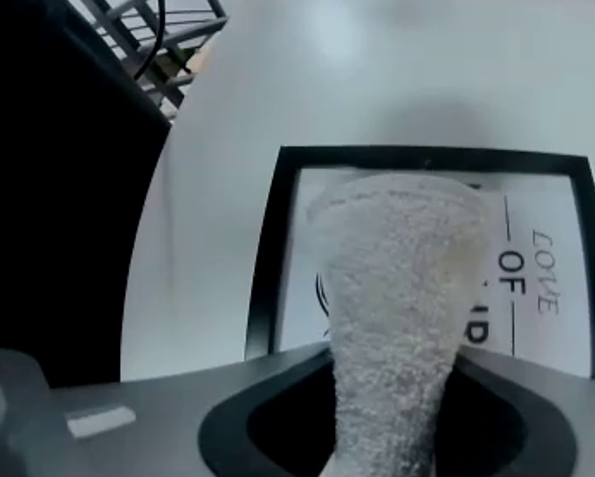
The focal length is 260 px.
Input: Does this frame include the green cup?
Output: No.
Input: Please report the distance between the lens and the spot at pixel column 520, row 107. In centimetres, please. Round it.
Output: 12
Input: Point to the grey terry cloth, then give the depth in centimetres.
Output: column 389, row 300, 8 centimeters
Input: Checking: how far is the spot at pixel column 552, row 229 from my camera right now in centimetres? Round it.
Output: 10
